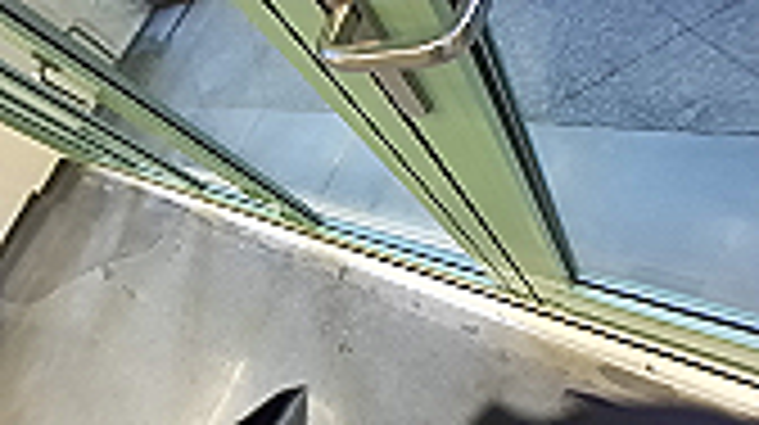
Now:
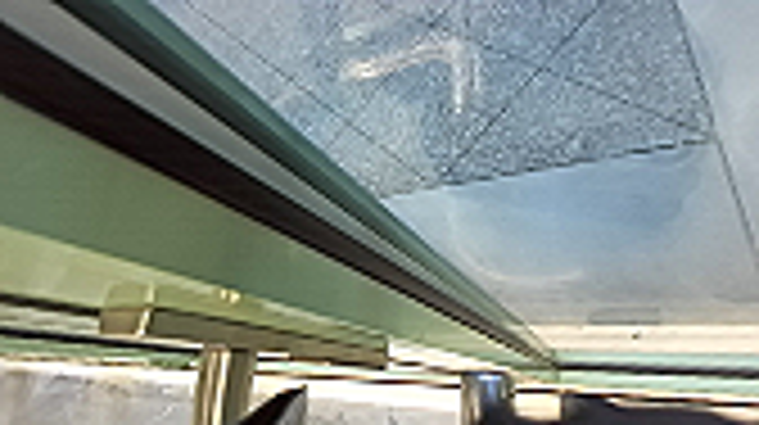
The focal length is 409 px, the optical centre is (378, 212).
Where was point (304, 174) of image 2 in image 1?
moved
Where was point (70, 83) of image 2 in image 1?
moved
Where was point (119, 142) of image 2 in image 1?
moved
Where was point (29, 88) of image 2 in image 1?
moved
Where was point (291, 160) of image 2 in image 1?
moved
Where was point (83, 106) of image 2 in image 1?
moved
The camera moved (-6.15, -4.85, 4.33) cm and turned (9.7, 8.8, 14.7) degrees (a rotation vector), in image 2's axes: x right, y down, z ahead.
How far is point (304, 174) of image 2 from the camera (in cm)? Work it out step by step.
In image 1: it moved, so can't triangulate
Estimated depth ≈ 15.4 cm
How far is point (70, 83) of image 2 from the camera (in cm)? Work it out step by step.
In image 1: it moved, so can't triangulate
Estimated depth ≈ 9.2 cm
